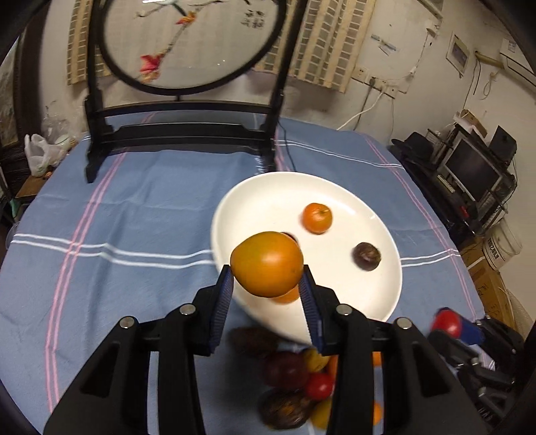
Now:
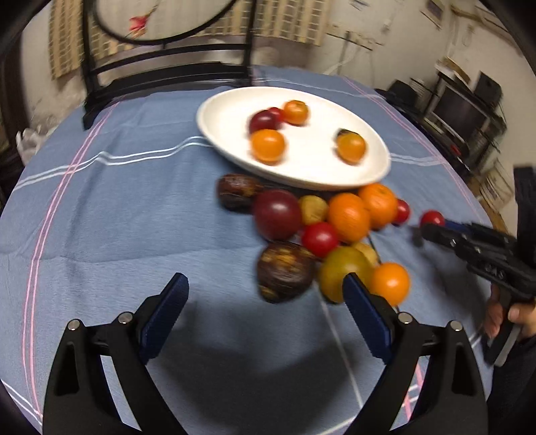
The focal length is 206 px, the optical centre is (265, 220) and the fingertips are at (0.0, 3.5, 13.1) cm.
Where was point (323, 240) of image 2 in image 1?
[321, 390]
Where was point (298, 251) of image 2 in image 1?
[300, 402]
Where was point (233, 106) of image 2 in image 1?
[251, 205]
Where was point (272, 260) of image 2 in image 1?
[277, 410]
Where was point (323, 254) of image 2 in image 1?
[319, 400]
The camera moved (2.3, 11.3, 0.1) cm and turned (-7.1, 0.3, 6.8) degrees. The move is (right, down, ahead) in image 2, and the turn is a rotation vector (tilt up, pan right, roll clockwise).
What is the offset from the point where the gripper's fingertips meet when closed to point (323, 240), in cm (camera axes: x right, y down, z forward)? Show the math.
Same point in image 1: (321, 390)
Lens distortion: too large to triangulate
Depth by eye ≈ 14.7 cm
Right of the camera ≈ 4.3 cm
Down from the camera ≈ 1.5 cm
From the fingertips = (right, down, depth) - fingertips = (4.3, 1.5, 14.7) - (0.0, 3.5, 13.1) = (4.3, -2.0, 1.6) cm
Would the fingertips close on that exact spot? no
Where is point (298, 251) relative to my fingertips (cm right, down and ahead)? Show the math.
Same point in image 1: (300, 402)
Lens distortion: too large to triangulate
Depth by eye ≈ 14.0 cm
Right of the camera = (x - centre x) * depth / focal length = (298 - 265) * 14.0 / 206 = 2.2 cm
Down from the camera = (y - centre y) * depth / focal length = (251 - 220) * 14.0 / 206 = 2.1 cm
From the fingertips = (right, down, depth) - fingertips = (2.2, 2.1, 14.0) - (0.0, 3.5, 13.1) = (2.2, -1.4, 0.9) cm
Would the fingertips close on that exact spot? maybe
